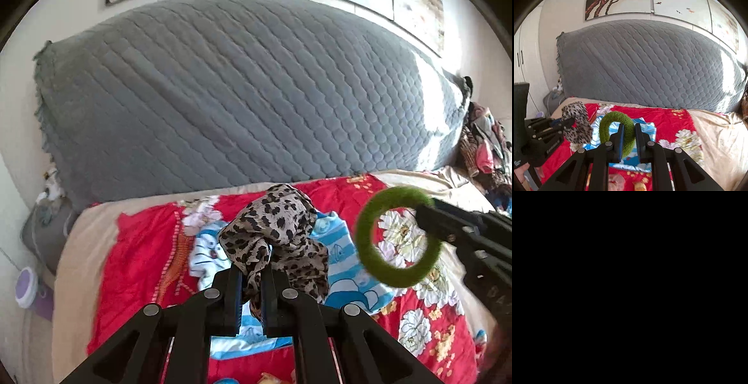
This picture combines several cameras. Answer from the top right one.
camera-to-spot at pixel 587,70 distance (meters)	0.568
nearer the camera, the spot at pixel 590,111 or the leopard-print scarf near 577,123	leopard-print scarf near 577,123
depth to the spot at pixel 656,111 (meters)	0.531
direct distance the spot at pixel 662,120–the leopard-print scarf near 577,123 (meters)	0.433
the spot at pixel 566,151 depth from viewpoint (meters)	0.317
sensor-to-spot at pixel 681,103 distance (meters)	0.591
